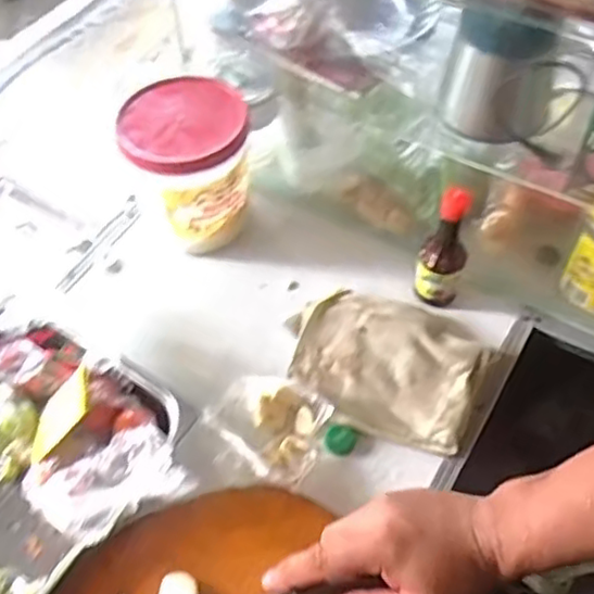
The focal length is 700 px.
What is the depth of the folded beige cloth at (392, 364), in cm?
72.0
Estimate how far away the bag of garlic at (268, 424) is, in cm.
68.0
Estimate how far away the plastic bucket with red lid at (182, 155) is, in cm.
77.9
